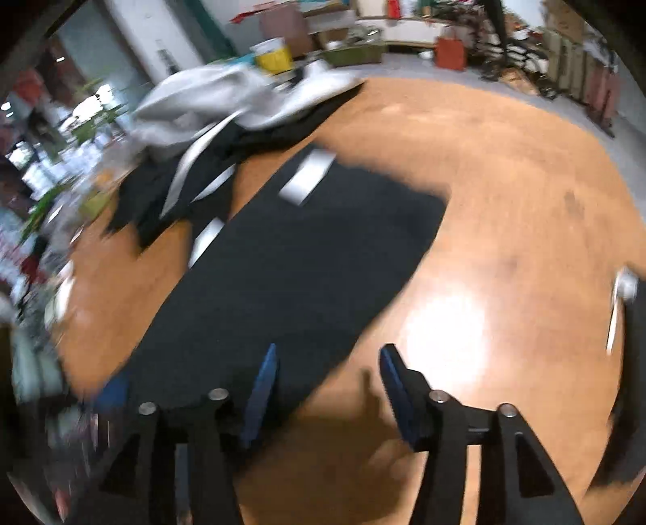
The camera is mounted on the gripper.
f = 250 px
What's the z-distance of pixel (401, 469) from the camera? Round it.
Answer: 13 centimeters
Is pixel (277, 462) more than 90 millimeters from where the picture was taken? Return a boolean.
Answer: true
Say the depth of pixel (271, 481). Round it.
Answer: 14 centimeters
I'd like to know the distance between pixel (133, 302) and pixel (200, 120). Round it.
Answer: 27 centimeters
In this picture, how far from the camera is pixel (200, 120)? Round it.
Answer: 27 centimeters
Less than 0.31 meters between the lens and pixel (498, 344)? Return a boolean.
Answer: true
